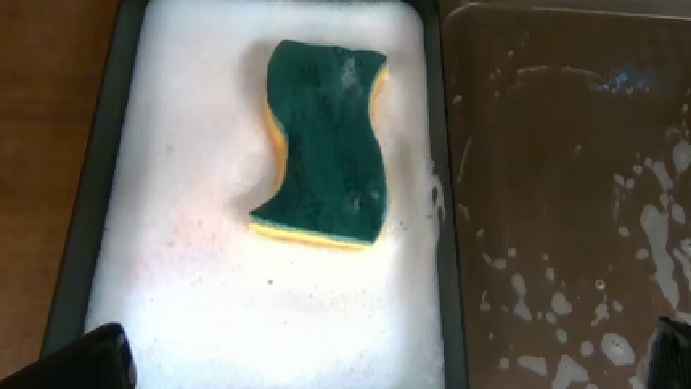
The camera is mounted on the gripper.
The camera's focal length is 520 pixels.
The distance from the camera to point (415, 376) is 26.2 cm.
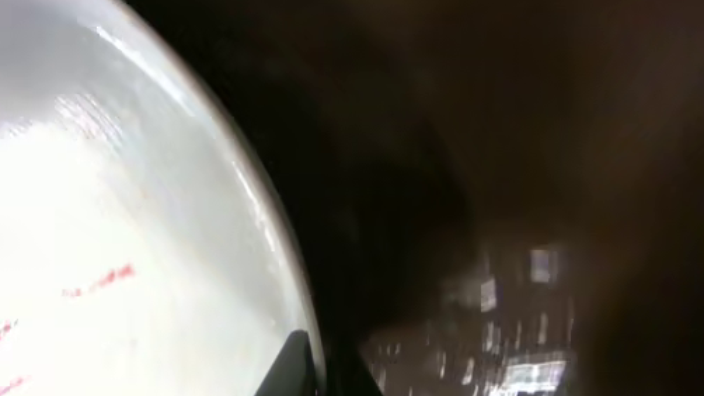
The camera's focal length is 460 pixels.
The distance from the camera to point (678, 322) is 8.3 cm.
